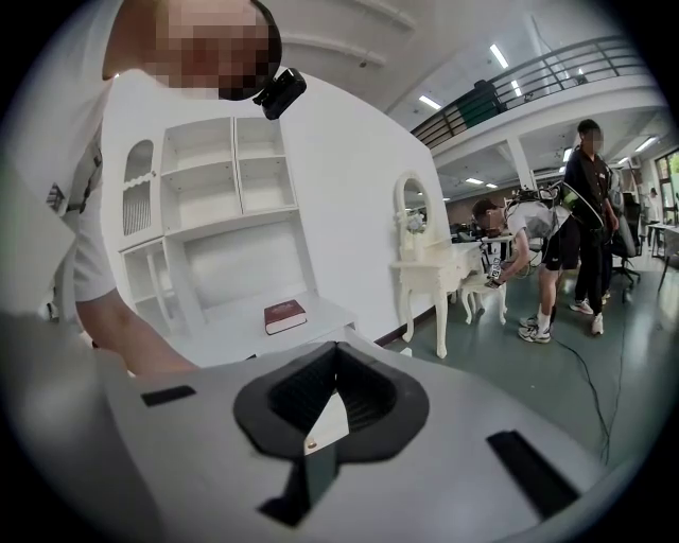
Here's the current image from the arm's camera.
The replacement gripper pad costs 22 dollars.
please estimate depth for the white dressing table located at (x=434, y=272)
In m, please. 1.019 meters
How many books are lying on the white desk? Just one.
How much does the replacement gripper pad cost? The replacement gripper pad costs 22 dollars.
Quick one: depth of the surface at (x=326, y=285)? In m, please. 1.133 meters
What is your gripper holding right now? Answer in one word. Nothing.
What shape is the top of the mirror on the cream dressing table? The top of the mirror is a rounded arch.
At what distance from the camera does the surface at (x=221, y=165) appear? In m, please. 0.646 meters
